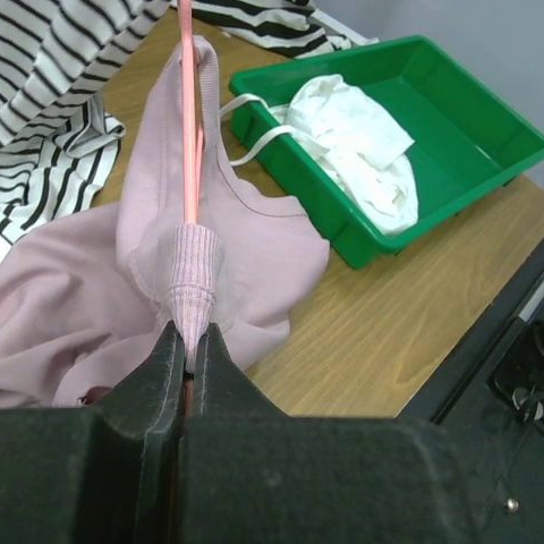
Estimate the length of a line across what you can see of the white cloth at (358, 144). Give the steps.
Physical size: about 19.7 cm
Edge pixels: (303, 86), (417, 207)
Apparent size = sqrt((417 - 303)^2 + (207 - 86)^2) = 166 px
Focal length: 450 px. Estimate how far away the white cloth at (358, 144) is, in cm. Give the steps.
Depth = focal length * physical size / apparent size = 450 * 19.7 / 166 = 53.4 cm
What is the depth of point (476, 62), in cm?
64.1
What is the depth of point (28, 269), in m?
0.31
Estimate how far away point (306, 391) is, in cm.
36.3
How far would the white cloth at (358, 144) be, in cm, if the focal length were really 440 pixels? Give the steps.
Depth = focal length * physical size / apparent size = 440 * 19.7 / 166 = 52.2 cm
